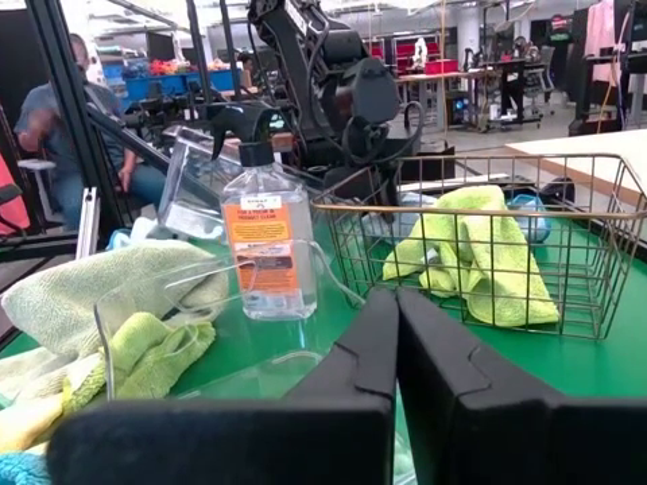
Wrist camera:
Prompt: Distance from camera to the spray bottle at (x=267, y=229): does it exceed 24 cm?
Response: yes

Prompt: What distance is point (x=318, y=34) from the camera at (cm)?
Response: 56.6 cm

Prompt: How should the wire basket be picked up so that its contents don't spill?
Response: Grip the rim firmly and keep it level.

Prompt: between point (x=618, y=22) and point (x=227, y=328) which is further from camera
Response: point (x=618, y=22)

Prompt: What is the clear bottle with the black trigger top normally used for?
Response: It is normally used for spraying liquid, such as a cleaner, onto surfaces.

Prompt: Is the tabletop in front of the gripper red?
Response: No, the tabletop is green.

